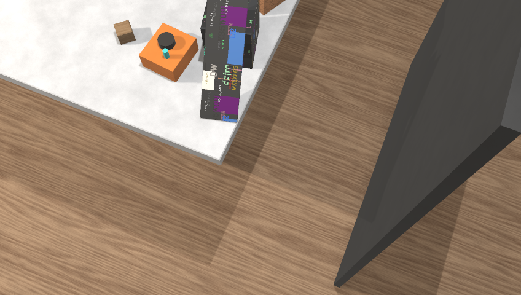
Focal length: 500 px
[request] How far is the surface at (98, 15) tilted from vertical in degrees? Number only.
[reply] 90
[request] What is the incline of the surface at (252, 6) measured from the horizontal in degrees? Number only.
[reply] 0
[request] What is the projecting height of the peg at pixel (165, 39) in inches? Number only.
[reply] 0.6
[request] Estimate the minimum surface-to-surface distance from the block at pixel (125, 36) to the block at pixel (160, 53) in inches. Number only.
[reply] 1.8
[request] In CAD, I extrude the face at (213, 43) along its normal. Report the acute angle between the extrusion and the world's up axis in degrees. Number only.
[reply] 44
